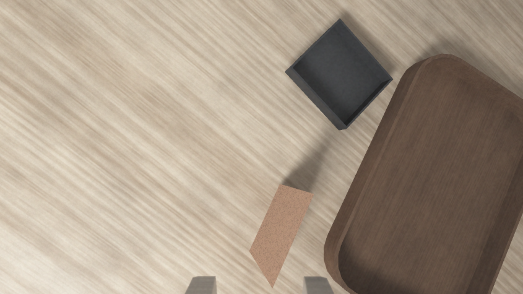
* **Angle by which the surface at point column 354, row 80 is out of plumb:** 90°
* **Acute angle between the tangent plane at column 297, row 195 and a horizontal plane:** 90°
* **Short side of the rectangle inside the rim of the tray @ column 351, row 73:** 7.2 centimetres
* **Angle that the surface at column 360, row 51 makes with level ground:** 89°
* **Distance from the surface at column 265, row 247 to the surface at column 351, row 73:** 20.5 centimetres
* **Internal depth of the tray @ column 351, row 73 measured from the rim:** 1.7 centimetres
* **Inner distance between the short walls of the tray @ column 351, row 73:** 8.1 centimetres
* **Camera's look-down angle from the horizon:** 78°
